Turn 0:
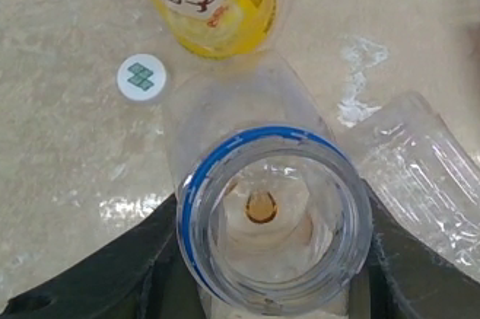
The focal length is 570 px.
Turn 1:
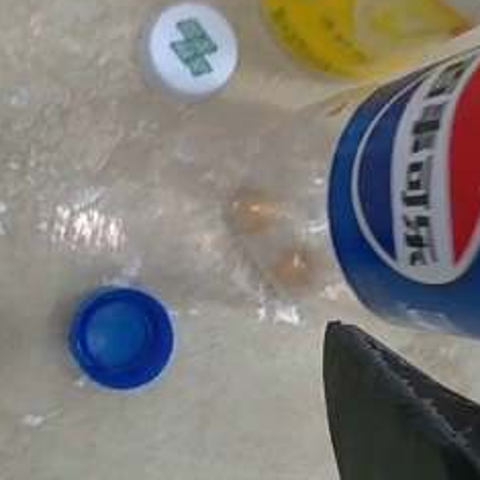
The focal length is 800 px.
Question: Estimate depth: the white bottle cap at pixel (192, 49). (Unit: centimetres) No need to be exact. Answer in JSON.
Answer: {"value_cm": 25}

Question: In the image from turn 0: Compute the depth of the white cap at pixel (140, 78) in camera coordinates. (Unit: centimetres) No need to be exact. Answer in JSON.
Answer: {"value_cm": 33}

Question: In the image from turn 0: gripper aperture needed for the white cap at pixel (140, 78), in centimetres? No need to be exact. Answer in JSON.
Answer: {"value_cm": 3}

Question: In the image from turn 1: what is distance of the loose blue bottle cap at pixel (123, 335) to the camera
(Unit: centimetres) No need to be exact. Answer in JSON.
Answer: {"value_cm": 24}

